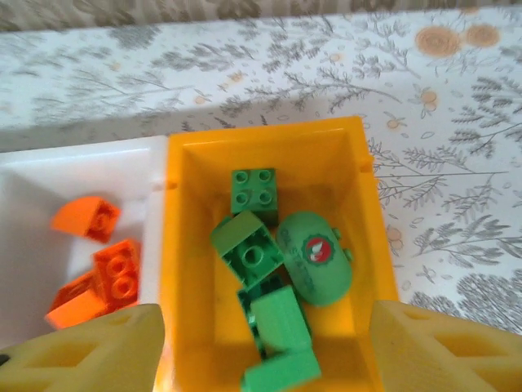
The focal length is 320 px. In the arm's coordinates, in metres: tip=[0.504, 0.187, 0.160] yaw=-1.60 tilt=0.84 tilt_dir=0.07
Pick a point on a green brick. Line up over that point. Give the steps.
Green brick: at (287, 371)
Going straight down, the gripper lands at: (283, 322)
Gap right in the image ~ 0.001 m
Gap up in the image ~ -0.024 m
Image right, in the arm's axes = (cos(yaw), sin(yaw)) = (cos(-1.60), sin(-1.60)) = (-0.029, -1.000)
Image up, in the arm's axes = (-sin(yaw), cos(yaw)) = (1.000, -0.029)
Move = gap right * image right + gap up * image up = 0.001 * (-0.029, -1.000) + (-0.024) * (1.000, -0.029) = (-0.024, 0.000) m
Target = tip + move = (0.504, 0.187) + (-0.024, 0.000) = (0.480, 0.187) m
Distance to move = sqrt((-0.024)**2 + 0.000**2) = 0.024 m
Lined up before the move (within 0.02 m)? 0.024 >= 0.02, so no
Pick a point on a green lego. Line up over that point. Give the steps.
Green lego: at (254, 187)
Going straight down, the gripper lands at: (283, 322)
Gap right in the image ~ -0.018 m
Gap up in the image ~ 0.087 m
Image right, in the arm's axes = (cos(yaw), sin(yaw)) = (cos(-1.60), sin(-1.60)) = (-0.029, -1.000)
Image up, in the arm's axes = (-sin(yaw), cos(yaw)) = (1.000, -0.029)
Move = gap right * image right + gap up * image up = -0.018 * (-0.029, -1.000) + 0.087 * (1.000, -0.029) = (0.088, 0.015) m
Target = tip + move = (0.504, 0.187) + (0.088, 0.015) = (0.592, 0.202) m
Distance to move = sqrt(0.088**2 + 0.015**2) = 0.089 m
Lined up before the move (within 0.02 m)? 0.089 >= 0.02, so no
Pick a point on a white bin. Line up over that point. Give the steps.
White bin: at (122, 171)
Going straight down, the gripper lands at: (283, 322)
Gap right in the image ~ -0.104 m
Gap up in the image ~ 0.094 m
Image right, in the arm's axes = (cos(yaw), sin(yaw)) = (cos(-1.60), sin(-1.60)) = (-0.029, -1.000)
Image up, in the arm's axes = (-sin(yaw), cos(yaw)) = (1.000, -0.029)
Move = gap right * image right + gap up * image up = -0.104 * (-0.029, -1.000) + 0.094 * (1.000, -0.029) = (0.097, 0.101) m
Target = tip + move = (0.504, 0.187) + (0.097, 0.101) = (0.601, 0.288) m
Distance to move = sqrt(0.097**2 + 0.101**2) = 0.140 m
Lined up before the move (within 0.02 m)? 0.140 >= 0.02, so no
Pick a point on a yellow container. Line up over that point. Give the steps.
Yellow container: at (321, 159)
Going straight down, the gripper lands at: (283, 322)
Gap right in the image ~ 0.029 m
Gap up in the image ~ 0.104 m
Image right, in the arm's axes = (cos(yaw), sin(yaw)) = (cos(-1.60), sin(-1.60)) = (-0.029, -1.000)
Image up, in the arm's axes = (-sin(yaw), cos(yaw)) = (1.000, -0.029)
Move = gap right * image right + gap up * image up = 0.029 * (-0.029, -1.000) + 0.104 * (1.000, -0.029) = (0.103, -0.032) m
Target = tip + move = (0.504, 0.187) + (0.103, -0.032) = (0.607, 0.155) m
Distance to move = sqrt(0.103**2 + (-0.032)**2) = 0.108 m
Lined up before the move (within 0.02 m)? 0.108 >= 0.02, so no
